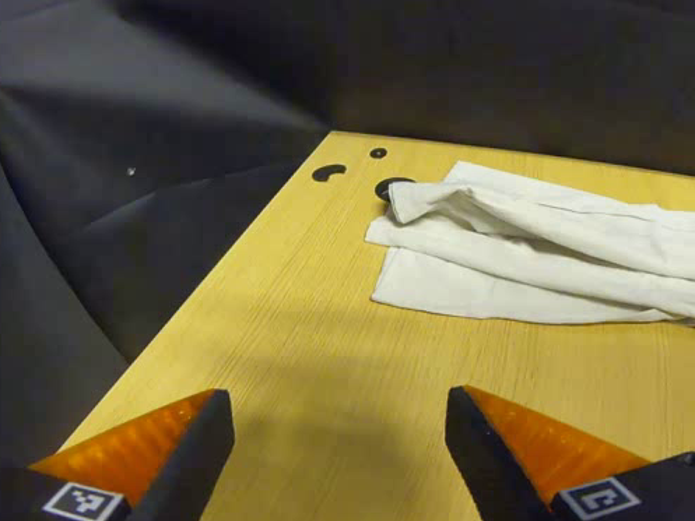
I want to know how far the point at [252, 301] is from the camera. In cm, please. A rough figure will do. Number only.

41

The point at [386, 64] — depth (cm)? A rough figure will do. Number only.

49

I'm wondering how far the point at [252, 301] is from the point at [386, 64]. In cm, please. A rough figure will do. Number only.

35

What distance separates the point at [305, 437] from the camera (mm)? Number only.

295

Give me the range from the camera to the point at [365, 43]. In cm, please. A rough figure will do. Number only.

46

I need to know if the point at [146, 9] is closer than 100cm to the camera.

yes

